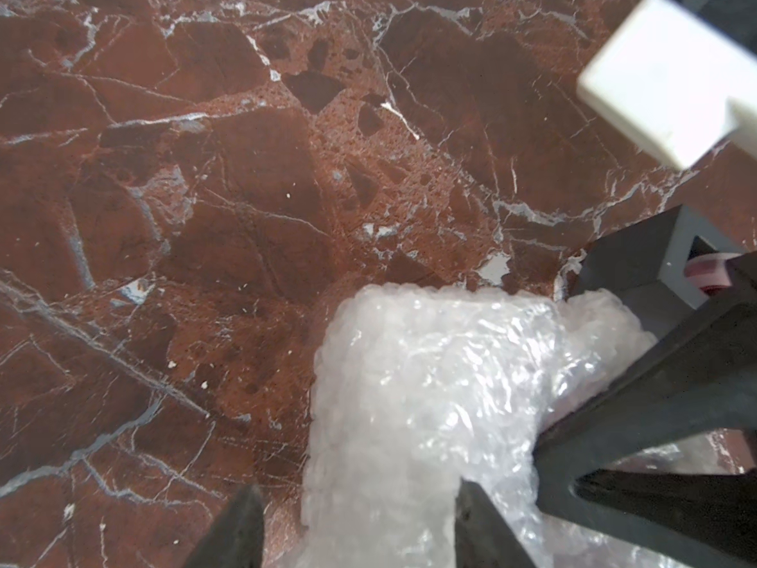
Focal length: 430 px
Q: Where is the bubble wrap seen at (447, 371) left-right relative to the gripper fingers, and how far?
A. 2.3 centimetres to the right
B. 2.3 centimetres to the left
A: A
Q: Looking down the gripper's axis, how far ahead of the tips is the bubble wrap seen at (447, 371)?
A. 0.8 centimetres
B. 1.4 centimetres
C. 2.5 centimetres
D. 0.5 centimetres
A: C
